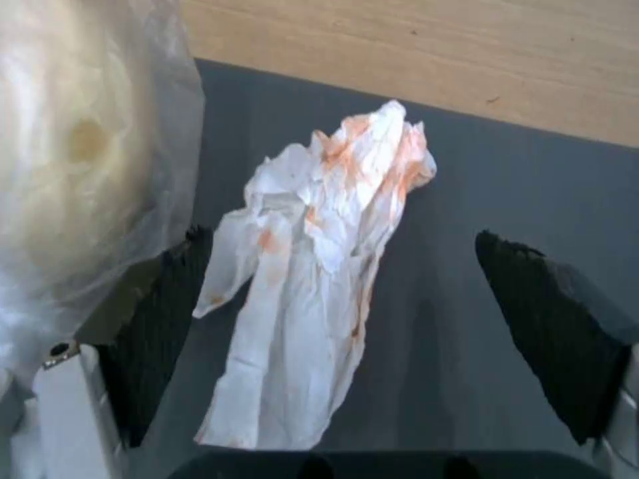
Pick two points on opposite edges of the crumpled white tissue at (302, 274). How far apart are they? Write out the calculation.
Real size ≈ 6.3 cm
Endpoints: (214, 239), (369, 301)
Apparent size = √((369 - 214)² + (301 - 239)²) = 167 px
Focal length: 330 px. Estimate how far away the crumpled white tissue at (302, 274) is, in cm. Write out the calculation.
Distance = focal length · real size / apparent size = 330 · 6.3 / 167 = 12.4 cm
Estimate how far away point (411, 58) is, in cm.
21.7
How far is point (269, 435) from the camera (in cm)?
10.4
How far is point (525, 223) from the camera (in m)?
0.173
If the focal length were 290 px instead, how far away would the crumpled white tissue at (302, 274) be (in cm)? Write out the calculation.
Distance = focal length · real size / apparent size = 290 · 6.3 / 167 = 10.9 cm
